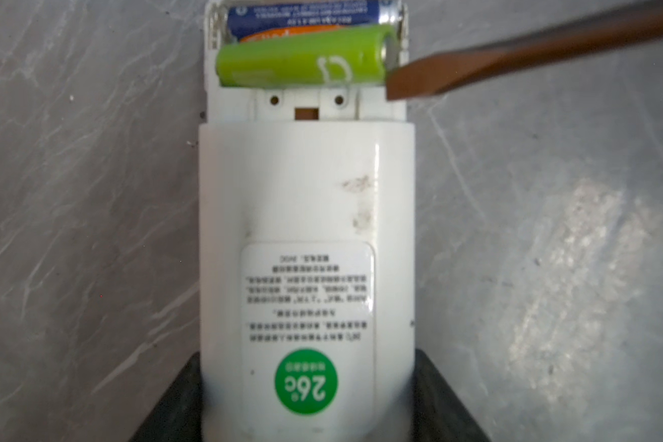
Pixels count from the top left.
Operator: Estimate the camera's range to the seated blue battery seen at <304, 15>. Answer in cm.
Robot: 8.5 centimetres
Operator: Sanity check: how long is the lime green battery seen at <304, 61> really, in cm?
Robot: 4.2 centimetres
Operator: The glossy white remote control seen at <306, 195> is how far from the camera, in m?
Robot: 0.080 metres
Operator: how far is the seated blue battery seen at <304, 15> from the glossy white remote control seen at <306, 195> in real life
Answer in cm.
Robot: 4.2 centimetres
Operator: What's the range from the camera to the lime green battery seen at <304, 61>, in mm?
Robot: 80 millimetres
